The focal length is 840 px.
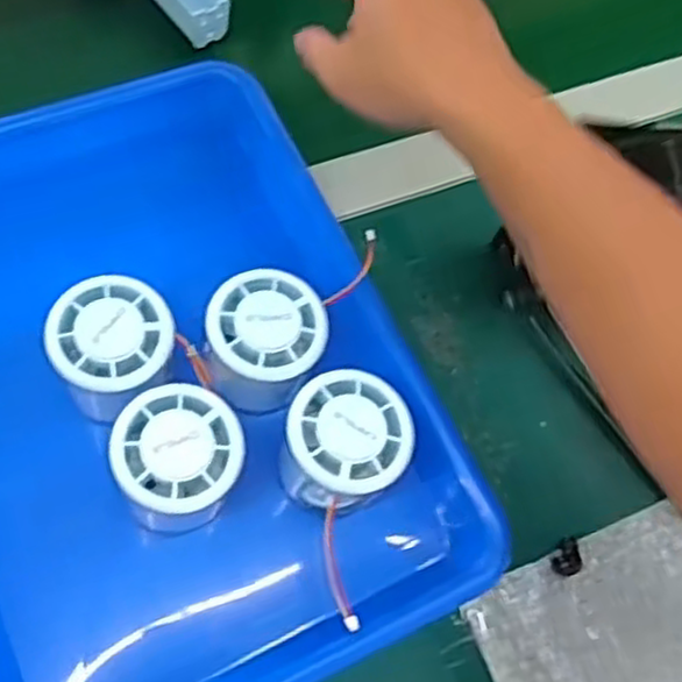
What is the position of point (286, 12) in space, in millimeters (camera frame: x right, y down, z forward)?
(-38, -230, 570)

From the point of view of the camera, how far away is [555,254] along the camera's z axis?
365mm

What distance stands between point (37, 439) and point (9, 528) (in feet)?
0.150

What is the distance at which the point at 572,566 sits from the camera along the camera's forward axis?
0.437 metres

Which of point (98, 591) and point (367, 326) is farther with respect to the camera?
point (367, 326)

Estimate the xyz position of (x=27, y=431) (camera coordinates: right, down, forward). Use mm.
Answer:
(-158, 45, 414)

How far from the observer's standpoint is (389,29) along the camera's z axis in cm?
37.7

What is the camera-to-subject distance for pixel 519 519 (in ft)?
1.478

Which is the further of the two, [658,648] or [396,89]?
[658,648]

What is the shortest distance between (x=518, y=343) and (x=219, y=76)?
23.4cm

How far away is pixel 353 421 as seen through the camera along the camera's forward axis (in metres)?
0.386

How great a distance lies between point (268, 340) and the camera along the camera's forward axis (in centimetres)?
39.5

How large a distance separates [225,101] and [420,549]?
0.275 m

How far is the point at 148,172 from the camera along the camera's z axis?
48.0 cm

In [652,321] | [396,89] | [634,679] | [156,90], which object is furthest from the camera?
[156,90]

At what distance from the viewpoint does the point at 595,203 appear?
35.1cm

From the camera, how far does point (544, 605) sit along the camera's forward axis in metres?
0.431

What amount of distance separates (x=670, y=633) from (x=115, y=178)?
0.381 metres

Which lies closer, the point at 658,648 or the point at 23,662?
the point at 23,662

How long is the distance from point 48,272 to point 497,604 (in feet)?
0.959

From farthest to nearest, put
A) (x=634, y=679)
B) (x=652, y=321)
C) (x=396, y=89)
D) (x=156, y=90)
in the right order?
(x=156, y=90) > (x=634, y=679) > (x=396, y=89) > (x=652, y=321)

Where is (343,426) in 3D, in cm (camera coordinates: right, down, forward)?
(0.1, 3.8, 38.5)

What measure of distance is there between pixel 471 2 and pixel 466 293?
6.78 inches
